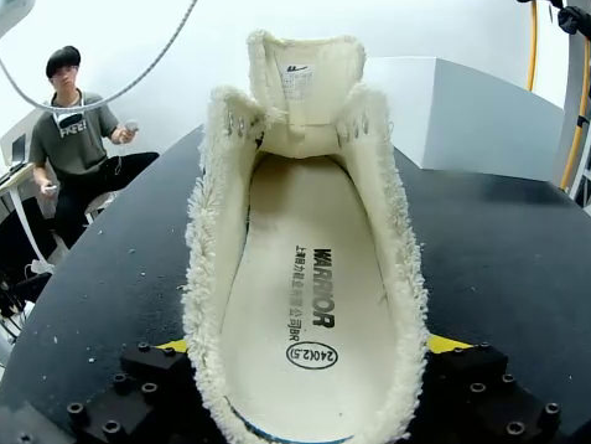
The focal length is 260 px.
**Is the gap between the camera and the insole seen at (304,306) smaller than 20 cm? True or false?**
true

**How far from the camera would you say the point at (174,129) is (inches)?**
about 56.7 in

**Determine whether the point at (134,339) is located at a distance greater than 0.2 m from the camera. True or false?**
false

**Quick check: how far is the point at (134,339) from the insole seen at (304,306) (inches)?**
about 3.8 in

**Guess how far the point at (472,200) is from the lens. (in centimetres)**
about 22.8 cm

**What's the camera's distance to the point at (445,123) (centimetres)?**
about 25.9 cm

